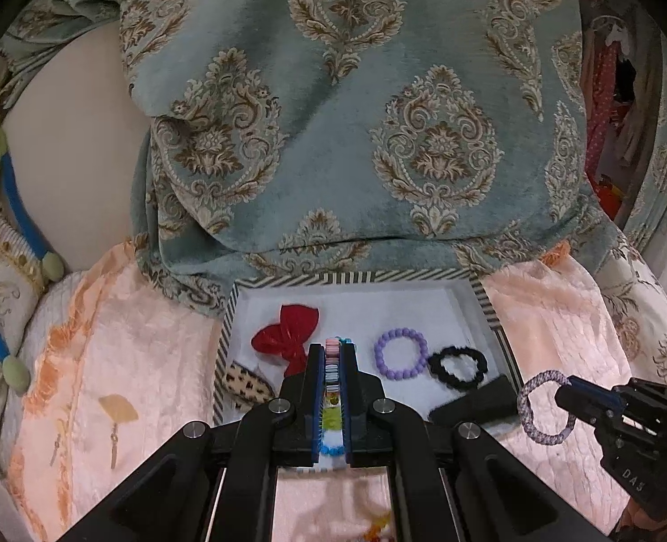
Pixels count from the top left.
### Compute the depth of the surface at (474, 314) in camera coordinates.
334 millimetres

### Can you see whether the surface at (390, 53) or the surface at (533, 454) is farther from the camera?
the surface at (390, 53)

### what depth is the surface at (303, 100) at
299 millimetres

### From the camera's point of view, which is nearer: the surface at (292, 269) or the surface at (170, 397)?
the surface at (170, 397)

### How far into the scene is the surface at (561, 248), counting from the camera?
397 millimetres

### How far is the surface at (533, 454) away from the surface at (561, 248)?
387 millimetres

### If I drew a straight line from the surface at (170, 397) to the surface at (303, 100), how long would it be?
394 millimetres

